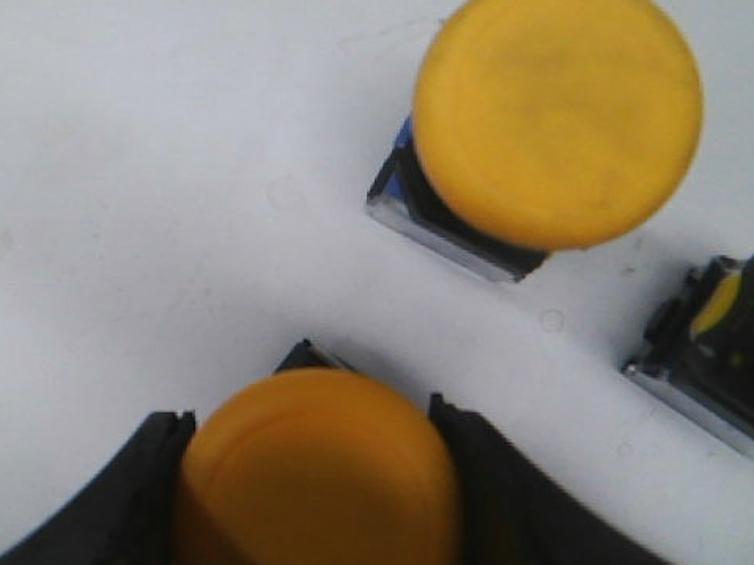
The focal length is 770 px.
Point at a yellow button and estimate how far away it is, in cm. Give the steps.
Pixel: (556, 109)
Edge pixels: (414, 110), (701, 110)
Size in pixels = 701 - 414 = 287 px
Real size ≈ 3.8 cm
Depth = focal length * real size / size in pixels = 770 * 3.8 / 287 = 10.2 cm
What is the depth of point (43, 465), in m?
0.178
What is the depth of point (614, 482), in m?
0.174
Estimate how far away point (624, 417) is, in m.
0.175
